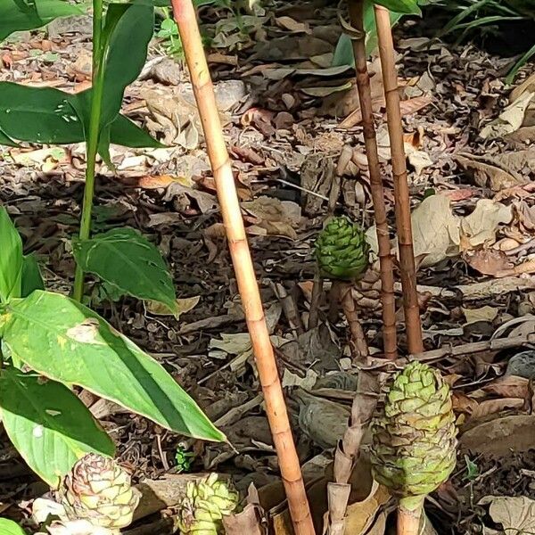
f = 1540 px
The green cone inflorescence near column 414, row 436 — how long is it? Tell me briefly.
Answer: About 0.12 meters, I think.
How far should the jaws open to grab the green cone inflorescence near column 414, row 436? Tell me briefly.
Answer: 0.07 meters wide.
Which is nearer to us in this shot, the green cone inflorescence near column 414, row 436 or the broad green leaf near column 125, row 55? Tell me briefly.
Answer: The green cone inflorescence is closest.
